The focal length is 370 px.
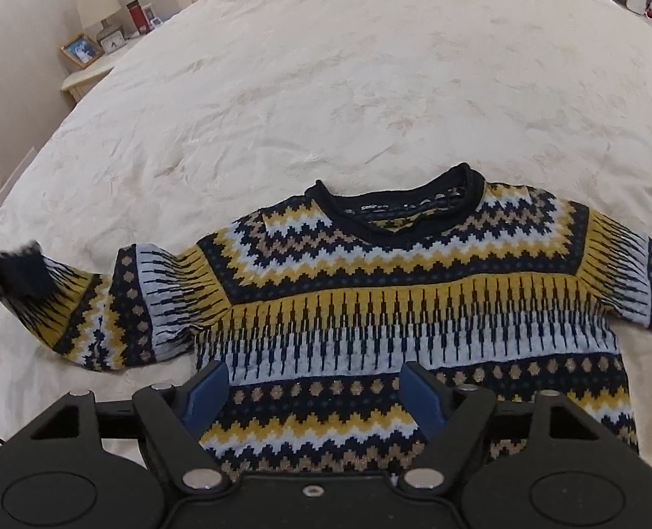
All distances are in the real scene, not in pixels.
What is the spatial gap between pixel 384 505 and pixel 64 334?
384 mm

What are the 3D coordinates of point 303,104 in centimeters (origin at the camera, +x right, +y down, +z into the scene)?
(-3.3, -24.9, 54.8)

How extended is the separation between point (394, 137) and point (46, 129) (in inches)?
59.98

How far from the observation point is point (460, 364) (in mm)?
268

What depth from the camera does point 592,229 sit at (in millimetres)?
317

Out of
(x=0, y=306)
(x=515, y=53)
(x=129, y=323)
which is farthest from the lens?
(x=515, y=53)

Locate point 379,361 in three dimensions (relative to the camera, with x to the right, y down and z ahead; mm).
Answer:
(41, 73, 279)

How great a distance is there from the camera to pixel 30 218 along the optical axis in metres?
0.498

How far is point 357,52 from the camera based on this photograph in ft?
2.054

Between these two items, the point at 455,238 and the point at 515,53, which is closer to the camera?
the point at 455,238

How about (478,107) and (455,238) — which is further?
(478,107)

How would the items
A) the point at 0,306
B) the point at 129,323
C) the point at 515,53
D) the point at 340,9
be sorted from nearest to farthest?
the point at 129,323 < the point at 0,306 < the point at 515,53 < the point at 340,9

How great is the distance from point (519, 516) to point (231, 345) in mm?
284

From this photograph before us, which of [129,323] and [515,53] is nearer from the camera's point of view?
[129,323]

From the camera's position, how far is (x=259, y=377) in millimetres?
287

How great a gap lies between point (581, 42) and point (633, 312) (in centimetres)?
67.7

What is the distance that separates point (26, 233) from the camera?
475 mm

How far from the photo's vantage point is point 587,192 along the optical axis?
36.2cm

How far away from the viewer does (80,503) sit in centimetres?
4.2

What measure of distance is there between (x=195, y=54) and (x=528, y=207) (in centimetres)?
75.9

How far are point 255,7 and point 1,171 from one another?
3.738 ft

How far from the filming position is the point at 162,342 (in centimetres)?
30.6

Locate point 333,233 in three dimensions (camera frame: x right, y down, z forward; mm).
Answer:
(8, -31, 375)
